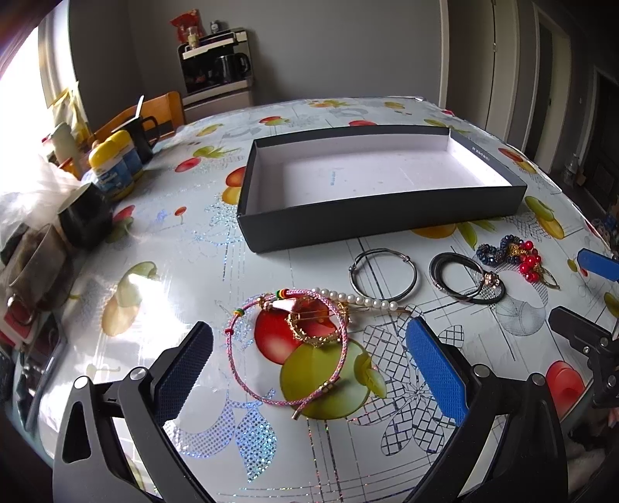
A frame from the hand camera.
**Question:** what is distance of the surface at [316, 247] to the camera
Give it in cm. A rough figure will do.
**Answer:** About 19 cm.

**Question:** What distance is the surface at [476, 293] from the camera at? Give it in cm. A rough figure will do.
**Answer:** 14 cm.

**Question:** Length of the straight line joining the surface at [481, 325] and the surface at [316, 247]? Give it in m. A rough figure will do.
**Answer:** 0.14 m

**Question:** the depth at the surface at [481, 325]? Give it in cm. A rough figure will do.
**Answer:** I'd say 13 cm.

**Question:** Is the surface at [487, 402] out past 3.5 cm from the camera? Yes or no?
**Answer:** Yes.

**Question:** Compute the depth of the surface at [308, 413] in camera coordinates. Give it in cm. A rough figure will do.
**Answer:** Looks like 11 cm.

